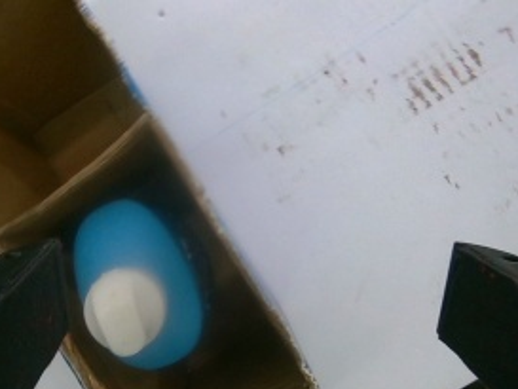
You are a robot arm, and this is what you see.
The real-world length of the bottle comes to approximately 8.1 cm.
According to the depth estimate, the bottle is 15.7 cm from the camera.
